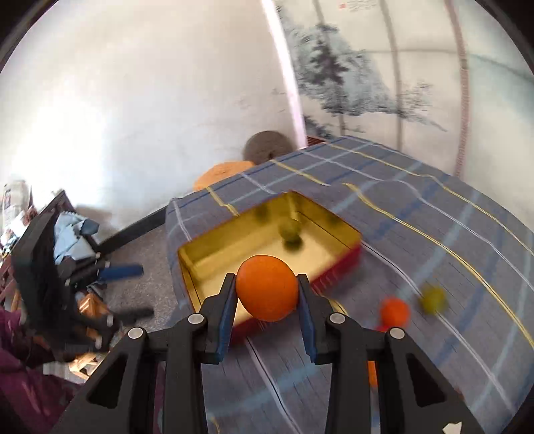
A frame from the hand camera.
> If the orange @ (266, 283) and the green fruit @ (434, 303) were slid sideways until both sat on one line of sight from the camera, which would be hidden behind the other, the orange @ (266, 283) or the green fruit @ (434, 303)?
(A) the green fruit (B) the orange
A
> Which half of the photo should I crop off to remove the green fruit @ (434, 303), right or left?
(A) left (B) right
B
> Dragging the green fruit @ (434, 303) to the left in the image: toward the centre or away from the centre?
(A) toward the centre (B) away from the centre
A
